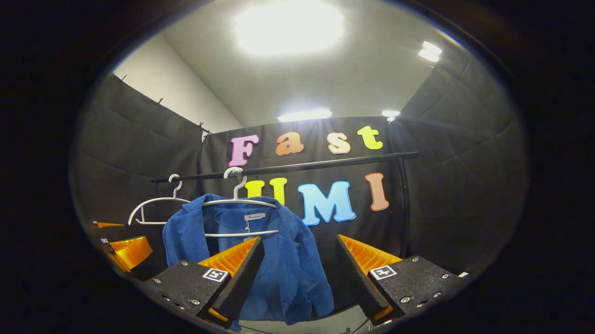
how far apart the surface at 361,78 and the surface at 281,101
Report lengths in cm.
158.7 centimeters

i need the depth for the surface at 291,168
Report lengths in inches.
12.9 inches

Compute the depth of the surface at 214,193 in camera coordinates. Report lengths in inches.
41.0 inches

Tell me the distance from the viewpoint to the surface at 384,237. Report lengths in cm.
76.4 centimeters

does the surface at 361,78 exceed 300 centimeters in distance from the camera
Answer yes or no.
no

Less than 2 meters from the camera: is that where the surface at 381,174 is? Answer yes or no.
yes

